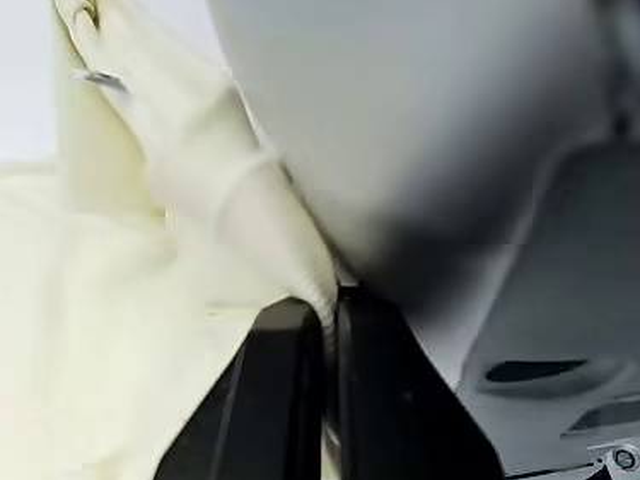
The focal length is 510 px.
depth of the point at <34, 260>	36 centimetres
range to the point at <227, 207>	10 centimetres
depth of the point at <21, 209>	39 centimetres
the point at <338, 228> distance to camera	9 centimetres
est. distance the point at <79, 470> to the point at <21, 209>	21 centimetres
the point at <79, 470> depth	26 centimetres
